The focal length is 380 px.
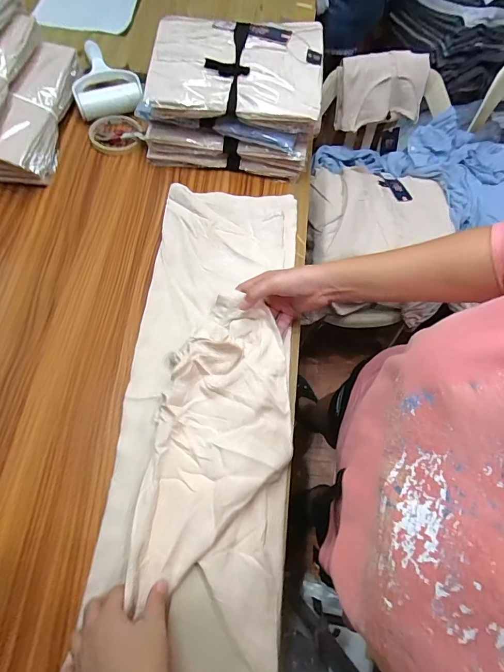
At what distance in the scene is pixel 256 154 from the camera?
0.60 metres

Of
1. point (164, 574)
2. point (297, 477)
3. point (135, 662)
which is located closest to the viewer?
point (135, 662)

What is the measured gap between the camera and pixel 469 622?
17.7 cm

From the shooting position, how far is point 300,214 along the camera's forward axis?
63.3cm

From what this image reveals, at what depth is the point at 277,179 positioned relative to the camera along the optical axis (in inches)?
25.15

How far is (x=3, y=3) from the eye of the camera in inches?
22.06

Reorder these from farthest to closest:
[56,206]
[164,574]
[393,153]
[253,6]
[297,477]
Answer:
[297,477], [393,153], [253,6], [56,206], [164,574]

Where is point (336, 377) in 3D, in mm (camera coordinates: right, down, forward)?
(326, 158, 1449)

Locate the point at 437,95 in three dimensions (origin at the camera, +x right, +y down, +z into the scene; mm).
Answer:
(474, -614, 964)

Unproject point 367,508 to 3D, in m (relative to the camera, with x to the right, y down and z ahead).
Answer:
(0.096, 0.142, 0.311)

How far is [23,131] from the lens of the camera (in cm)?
56.3

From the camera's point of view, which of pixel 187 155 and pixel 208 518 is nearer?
pixel 208 518

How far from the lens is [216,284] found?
0.54 metres

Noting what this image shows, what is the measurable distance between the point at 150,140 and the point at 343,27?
1.07m

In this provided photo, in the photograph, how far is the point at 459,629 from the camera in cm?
17.9

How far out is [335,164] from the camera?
40.25 inches

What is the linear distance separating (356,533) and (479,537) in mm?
139

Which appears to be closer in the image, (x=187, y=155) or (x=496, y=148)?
(x=187, y=155)

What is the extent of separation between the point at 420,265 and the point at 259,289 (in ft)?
0.59

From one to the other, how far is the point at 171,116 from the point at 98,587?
2.023 ft

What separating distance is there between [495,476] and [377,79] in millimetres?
977

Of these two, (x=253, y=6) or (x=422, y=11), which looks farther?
(x=422, y=11)

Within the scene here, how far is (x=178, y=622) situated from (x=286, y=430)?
0.23 meters
